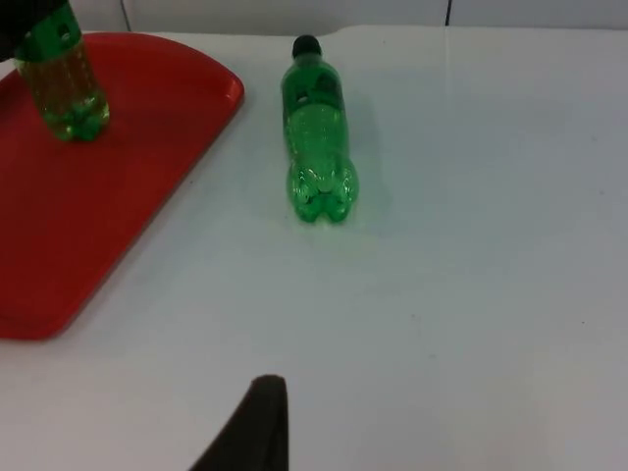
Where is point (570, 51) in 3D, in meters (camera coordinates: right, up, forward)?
(0.284, 0.222, 0.665)

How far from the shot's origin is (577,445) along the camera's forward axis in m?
0.380

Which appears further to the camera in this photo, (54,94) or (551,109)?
(551,109)

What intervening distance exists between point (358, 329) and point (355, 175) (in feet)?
0.444

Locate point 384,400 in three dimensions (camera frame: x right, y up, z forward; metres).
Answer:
(0.048, -0.100, 0.404)

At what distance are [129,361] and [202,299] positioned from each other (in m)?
0.071

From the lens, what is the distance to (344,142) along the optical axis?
512 mm

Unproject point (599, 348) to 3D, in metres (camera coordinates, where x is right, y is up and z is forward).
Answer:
(0.201, -0.068, 0.424)

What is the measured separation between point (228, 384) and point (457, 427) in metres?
0.157

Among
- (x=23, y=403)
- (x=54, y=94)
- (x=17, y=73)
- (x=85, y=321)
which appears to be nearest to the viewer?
(x=23, y=403)

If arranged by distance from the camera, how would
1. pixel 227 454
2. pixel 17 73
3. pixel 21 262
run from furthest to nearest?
pixel 17 73 → pixel 21 262 → pixel 227 454

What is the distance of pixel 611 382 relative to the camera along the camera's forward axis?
40.7cm

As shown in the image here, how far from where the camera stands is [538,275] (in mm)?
468

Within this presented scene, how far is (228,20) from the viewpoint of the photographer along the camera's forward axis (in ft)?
2.424

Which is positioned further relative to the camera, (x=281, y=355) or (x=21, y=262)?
(x=21, y=262)

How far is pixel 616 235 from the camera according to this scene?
0.490 m

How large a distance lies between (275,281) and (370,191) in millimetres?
128

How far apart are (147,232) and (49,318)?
4.19 inches

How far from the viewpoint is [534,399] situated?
0.401m

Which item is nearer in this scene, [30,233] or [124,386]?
[124,386]

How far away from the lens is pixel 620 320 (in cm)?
43.8

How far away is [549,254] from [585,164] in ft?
0.392

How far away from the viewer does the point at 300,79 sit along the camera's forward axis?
0.551m
